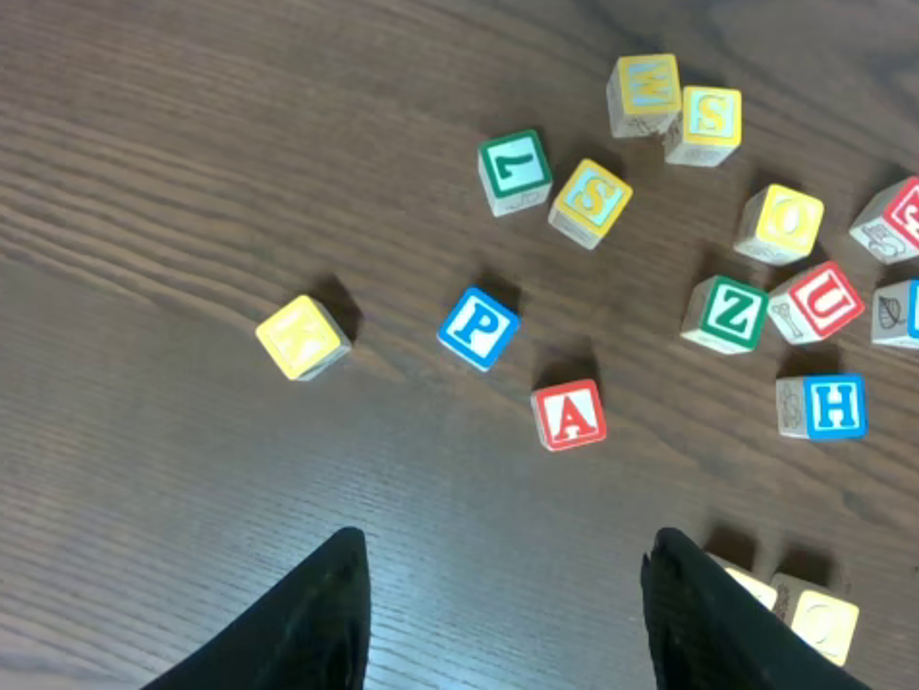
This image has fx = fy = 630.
From the image, the width of the yellow-topped cube seen at (641, 91) is estimated at 3.6cm.
A straight line from the yellow cube seen at (302, 339) to the yellow-topped cube seen at (641, 91) would be 20.8cm long.
The yellow cube seen at (302, 339) has a width of 3.4cm.
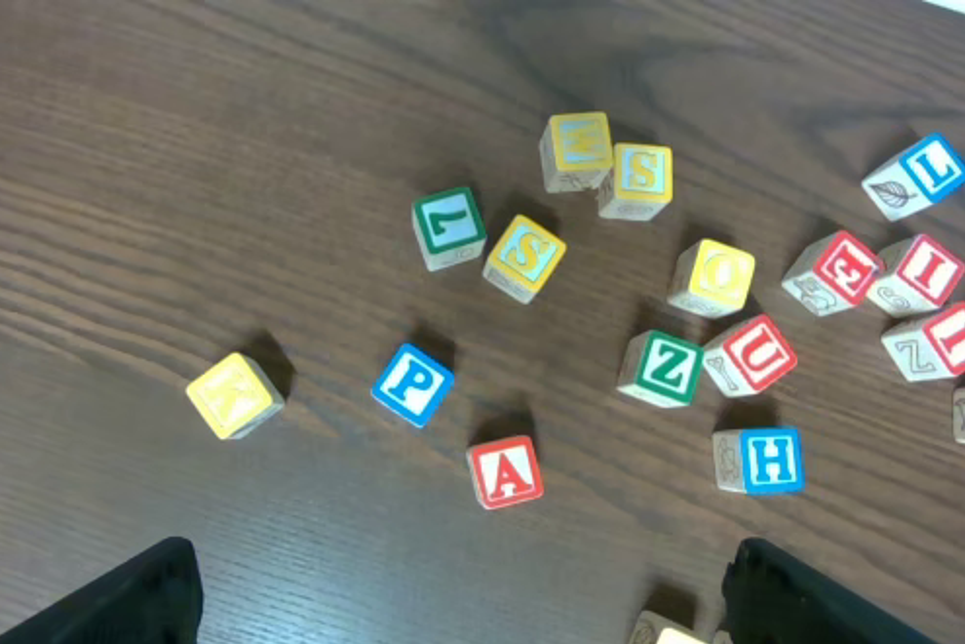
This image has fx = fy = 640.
A straight line from the yellow cube seen at (525, 256) to the yellow-topped cube seen at (712, 266) would be 9.6cm long.
